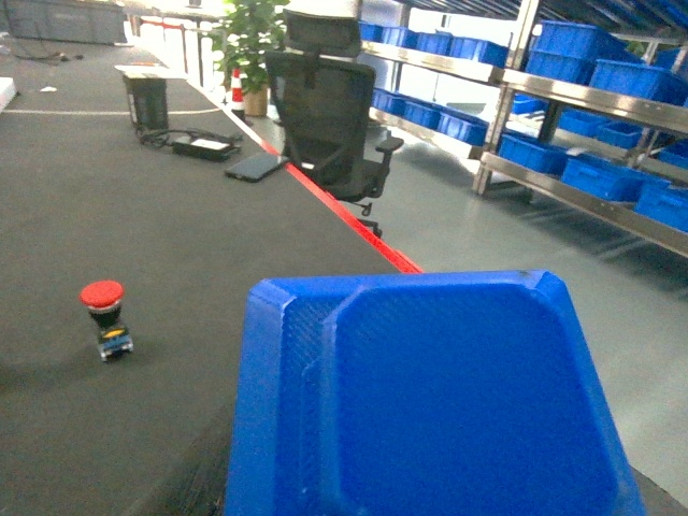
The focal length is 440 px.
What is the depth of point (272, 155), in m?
1.077
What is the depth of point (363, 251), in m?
0.743
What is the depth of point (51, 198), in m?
0.774
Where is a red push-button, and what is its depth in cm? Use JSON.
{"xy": [105, 317], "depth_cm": 43.5}
